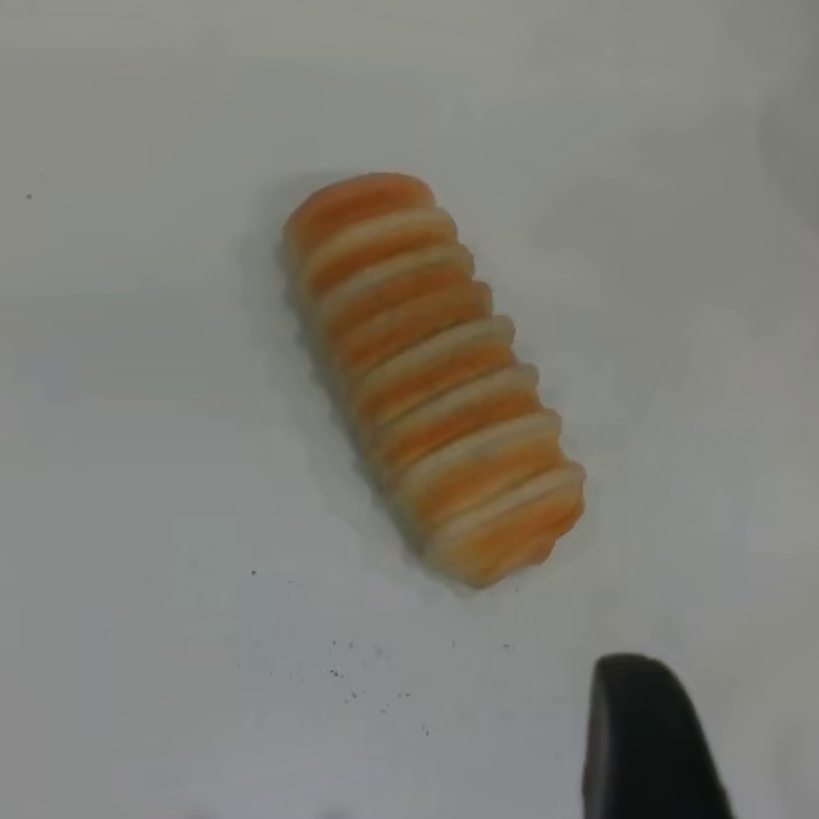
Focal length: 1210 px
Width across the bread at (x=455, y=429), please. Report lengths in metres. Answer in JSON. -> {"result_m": 0.05}
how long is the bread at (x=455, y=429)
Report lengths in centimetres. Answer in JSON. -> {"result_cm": 13}
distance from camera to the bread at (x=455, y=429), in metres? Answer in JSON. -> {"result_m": 0.35}
